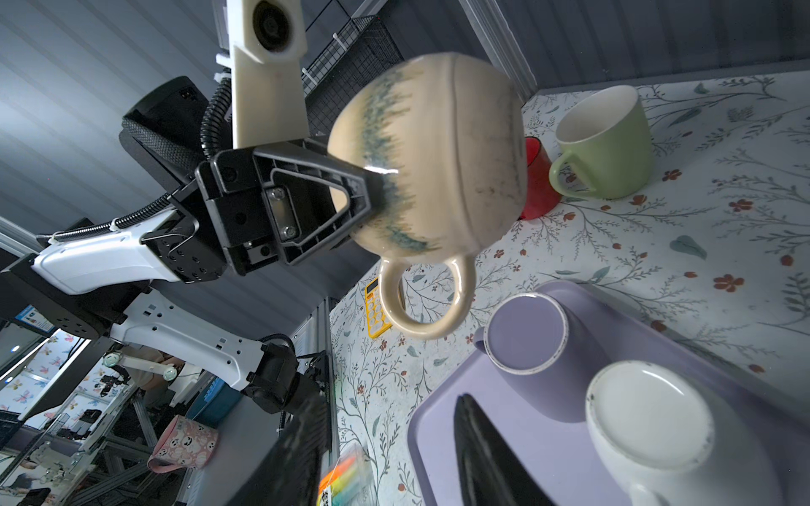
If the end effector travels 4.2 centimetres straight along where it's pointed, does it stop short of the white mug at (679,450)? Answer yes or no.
no

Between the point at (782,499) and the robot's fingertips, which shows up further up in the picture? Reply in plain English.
The robot's fingertips are further up in the picture.

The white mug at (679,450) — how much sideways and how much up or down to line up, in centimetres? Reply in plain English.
14.1 centimetres to the right and 5.7 centimetres down in the gripper frame.

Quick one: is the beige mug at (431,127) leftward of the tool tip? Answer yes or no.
no

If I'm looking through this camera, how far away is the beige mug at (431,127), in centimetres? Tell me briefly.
Approximately 11.2 centimetres.

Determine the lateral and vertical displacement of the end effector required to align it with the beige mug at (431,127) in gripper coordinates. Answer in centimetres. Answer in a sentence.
To center the beige mug at (431,127) on the tool axis, the gripper moves 1.8 centimetres to the right and 7.7 centimetres up.

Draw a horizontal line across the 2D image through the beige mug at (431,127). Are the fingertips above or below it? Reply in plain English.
In the 2D image, the fingertips are below the beige mug at (431,127).

